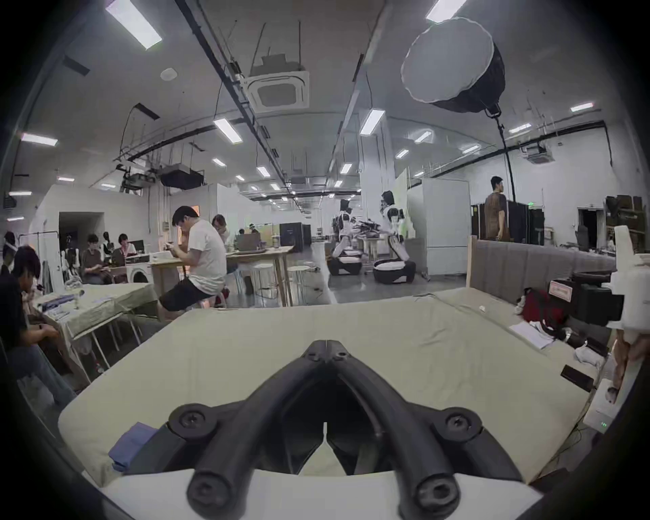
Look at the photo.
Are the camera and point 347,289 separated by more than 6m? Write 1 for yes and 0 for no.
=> 0
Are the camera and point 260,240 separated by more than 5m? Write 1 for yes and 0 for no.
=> 0
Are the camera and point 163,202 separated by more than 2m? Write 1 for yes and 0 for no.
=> 1
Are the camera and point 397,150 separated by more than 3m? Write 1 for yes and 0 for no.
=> 1
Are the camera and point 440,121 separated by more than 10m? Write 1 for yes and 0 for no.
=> 0
